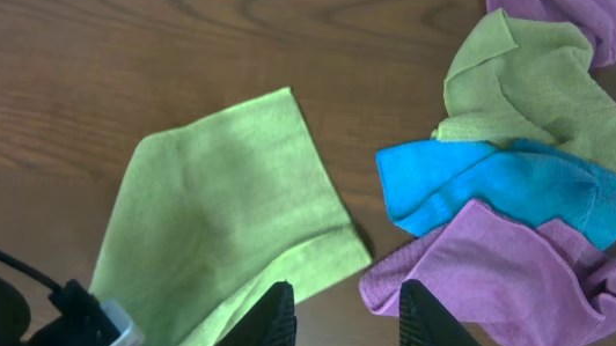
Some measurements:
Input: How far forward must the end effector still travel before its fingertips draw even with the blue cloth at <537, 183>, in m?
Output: About 0.272 m.
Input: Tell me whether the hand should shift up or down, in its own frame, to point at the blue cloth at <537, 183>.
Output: Move the gripper down.
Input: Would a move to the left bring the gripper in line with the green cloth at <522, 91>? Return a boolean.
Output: false
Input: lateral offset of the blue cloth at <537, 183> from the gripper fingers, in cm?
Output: Roughly 19.7 cm to the right.
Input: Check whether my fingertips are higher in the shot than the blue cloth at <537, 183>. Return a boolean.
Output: False.
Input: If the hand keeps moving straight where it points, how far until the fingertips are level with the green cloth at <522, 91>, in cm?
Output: 33.2 cm ahead.
